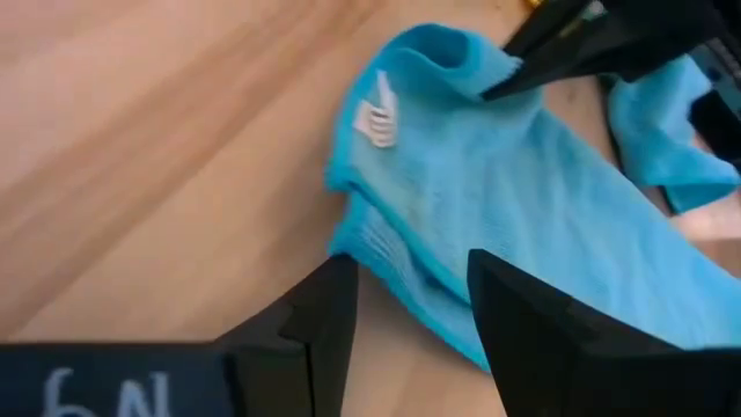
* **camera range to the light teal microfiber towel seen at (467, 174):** 17.0cm
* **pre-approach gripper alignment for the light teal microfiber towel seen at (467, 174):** right 3.4cm and up 1.1cm
